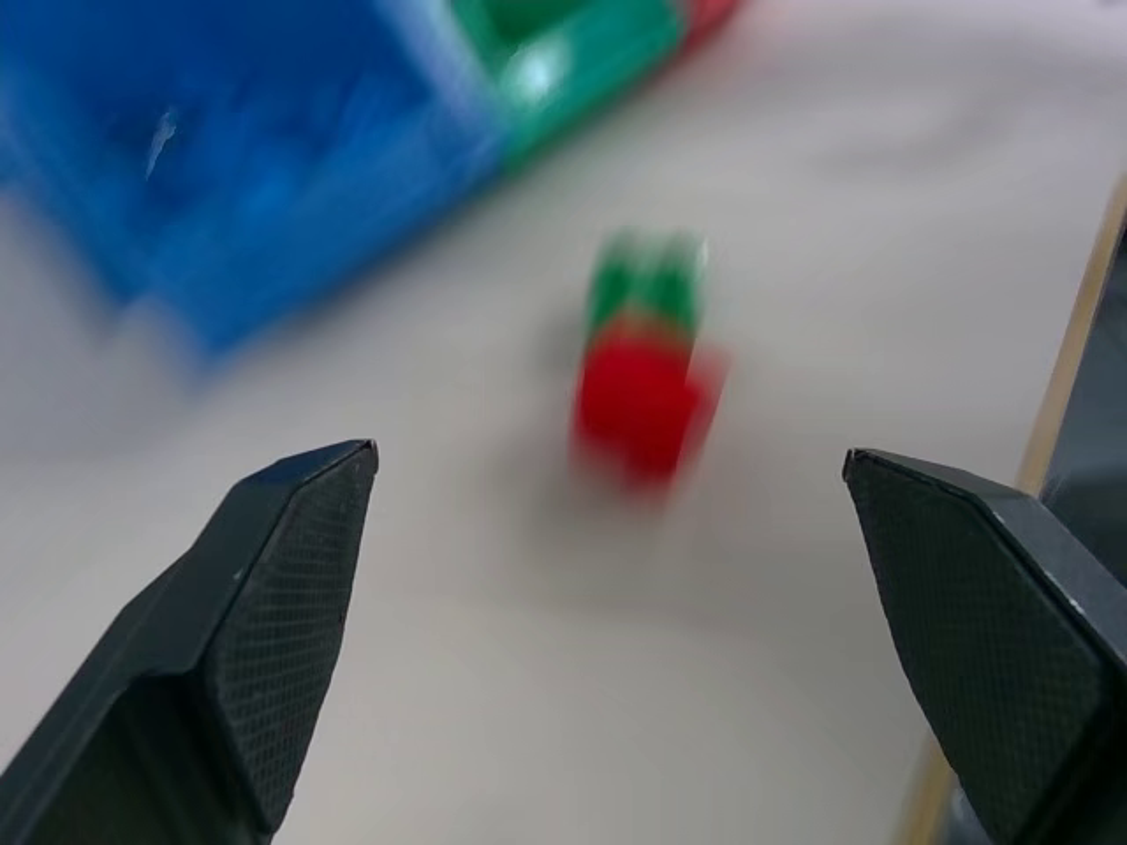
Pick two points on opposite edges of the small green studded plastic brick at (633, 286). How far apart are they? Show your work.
Physical size ≈ 3.5 cm
Endpoints: (592, 286), (698, 288)
Apparent size = √((698 - 592)² + (288 - 286)²) = 106 px
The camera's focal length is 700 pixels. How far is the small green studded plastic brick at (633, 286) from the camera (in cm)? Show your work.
Distance = focal length × physical size / apparent size = 700 × 3.5 / 106 = 23.1 cm
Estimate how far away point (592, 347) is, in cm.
21.2
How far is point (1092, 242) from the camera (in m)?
0.254
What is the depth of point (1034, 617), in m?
0.064
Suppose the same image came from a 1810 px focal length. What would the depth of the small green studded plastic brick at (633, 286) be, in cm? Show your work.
Distance = focal length × physical size / apparent size = 1810 × 3.5 / 106 = 59.8 cm
